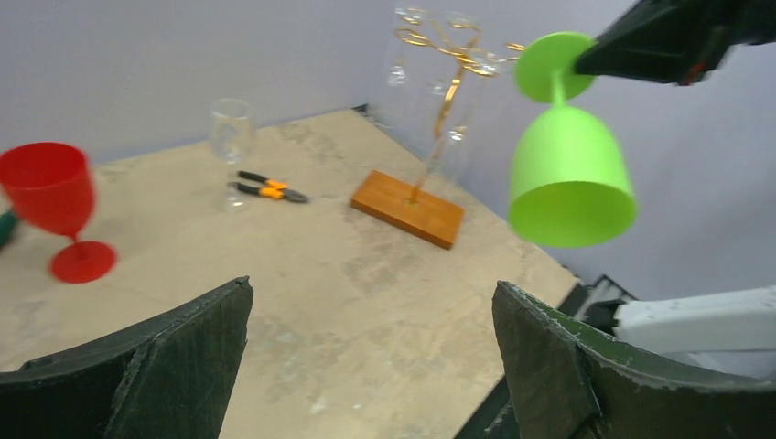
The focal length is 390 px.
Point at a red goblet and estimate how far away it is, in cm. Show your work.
Location: (44, 168)
Edge pixels: (35, 144), (76, 283)
Size in pixels = sqrt((76 - 35)^2 + (283 - 144)^2) = 145 px
True size ≈ 18.1 cm
Distance = focal length * true size / size in pixels = 390 * 18.1 / 145 = 48.7 cm
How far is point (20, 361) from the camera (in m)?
0.43
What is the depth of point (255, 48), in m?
0.76
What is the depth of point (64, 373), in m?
0.06
